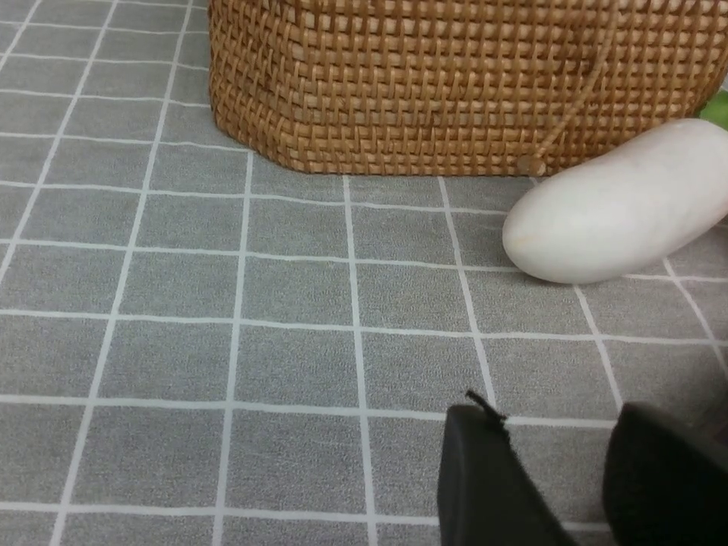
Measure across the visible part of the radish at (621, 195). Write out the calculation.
Physical span ~ 5.0 cm
Edges: (602, 154), (652, 262)
Span in the image = sqrt((652 - 602)**2 + (262 - 154)**2) = 119 px
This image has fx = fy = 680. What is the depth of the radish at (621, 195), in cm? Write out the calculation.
Distance from the camera = focal length * physical span / span in the image = 680 * 5.0 / 119 = 28.6 cm
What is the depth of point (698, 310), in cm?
28.9
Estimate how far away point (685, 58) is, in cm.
30.4
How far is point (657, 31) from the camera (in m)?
0.295
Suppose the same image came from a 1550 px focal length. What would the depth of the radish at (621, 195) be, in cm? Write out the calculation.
Distance from the camera = focal length * physical span / span in the image = 1550 * 5.0 / 119 = 65.1 cm
